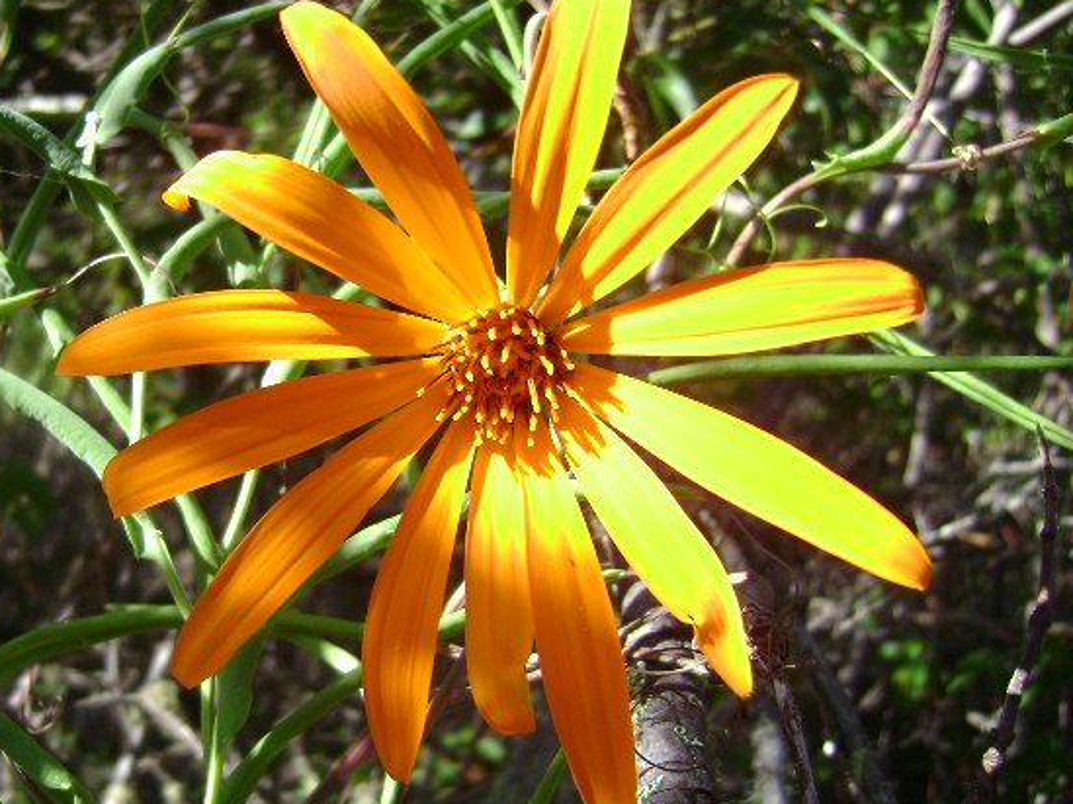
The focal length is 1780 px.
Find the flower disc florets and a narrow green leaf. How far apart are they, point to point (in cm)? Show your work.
Flower disc florets: at (505, 370), depth: about 24.0 cm
Narrow green leaf: at (73, 638), depth: about 23.6 cm
Difference across the image: about 6.8 cm
Depth difference = 24.0 - 23.6 = 0.4 cm
Distance = sqrt(difference across the image^2 + depth difference^2) = sqrt(6.8^2 + 0.4^2) = 6.8 cm
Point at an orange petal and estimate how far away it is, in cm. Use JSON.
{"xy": [581, 650], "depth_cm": 21.0}
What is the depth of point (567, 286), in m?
0.230
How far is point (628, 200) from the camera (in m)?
0.217
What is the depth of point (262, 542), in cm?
21.2
